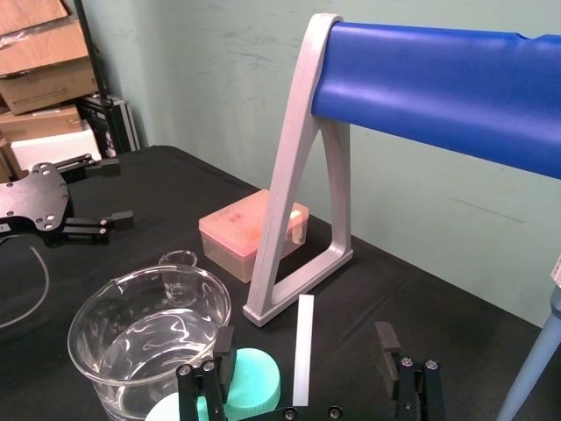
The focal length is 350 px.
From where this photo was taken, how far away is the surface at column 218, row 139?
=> 114.9 centimetres.
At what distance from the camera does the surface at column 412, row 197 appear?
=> 70.1 centimetres.
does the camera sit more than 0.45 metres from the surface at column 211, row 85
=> Yep.
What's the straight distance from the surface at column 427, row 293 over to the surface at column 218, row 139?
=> 91.6 centimetres.
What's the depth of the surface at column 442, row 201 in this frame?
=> 65.7 centimetres.
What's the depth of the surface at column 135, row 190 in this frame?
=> 59.3 centimetres.
